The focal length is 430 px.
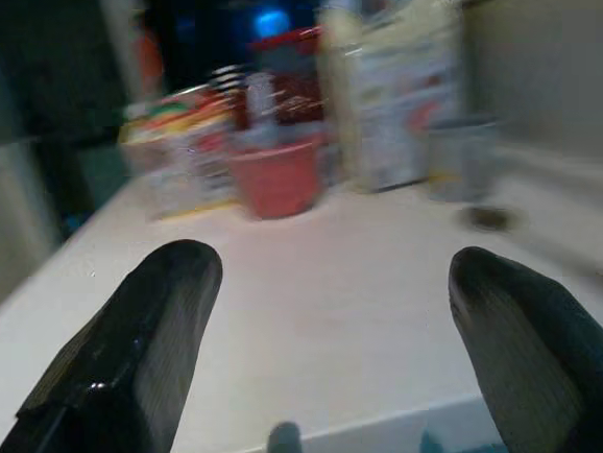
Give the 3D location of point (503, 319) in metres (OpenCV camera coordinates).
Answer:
(0.037, 0.017, 0.078)

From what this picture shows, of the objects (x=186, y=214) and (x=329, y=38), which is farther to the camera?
(x=186, y=214)

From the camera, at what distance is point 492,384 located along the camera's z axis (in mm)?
84

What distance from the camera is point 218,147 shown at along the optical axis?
1.916ft

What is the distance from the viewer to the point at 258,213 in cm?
52.4

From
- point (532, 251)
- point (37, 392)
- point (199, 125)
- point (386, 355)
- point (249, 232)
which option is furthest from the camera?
point (199, 125)

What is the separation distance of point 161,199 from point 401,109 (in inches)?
13.31

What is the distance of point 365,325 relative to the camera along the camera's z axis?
0.934 feet

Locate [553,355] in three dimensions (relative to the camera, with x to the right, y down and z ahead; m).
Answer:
(0.038, 0.019, 0.064)

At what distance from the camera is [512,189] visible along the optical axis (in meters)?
0.461

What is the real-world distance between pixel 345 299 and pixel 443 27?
1.200 ft

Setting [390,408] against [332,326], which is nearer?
[390,408]

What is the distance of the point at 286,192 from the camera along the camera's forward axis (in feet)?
1.660

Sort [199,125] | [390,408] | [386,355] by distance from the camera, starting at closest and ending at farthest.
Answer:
1. [390,408]
2. [386,355]
3. [199,125]

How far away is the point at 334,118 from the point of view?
1.824 ft

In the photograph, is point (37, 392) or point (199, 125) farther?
point (199, 125)

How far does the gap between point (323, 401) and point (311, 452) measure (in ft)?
0.084

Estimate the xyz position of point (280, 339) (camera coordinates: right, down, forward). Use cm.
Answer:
(-1.4, 7.6, 28.6)

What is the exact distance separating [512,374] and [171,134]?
1.842 feet

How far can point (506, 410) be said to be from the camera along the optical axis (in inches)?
3.12

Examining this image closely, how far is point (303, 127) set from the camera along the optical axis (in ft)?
1.905

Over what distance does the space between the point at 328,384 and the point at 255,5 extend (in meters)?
0.699

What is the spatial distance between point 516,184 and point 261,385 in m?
0.369
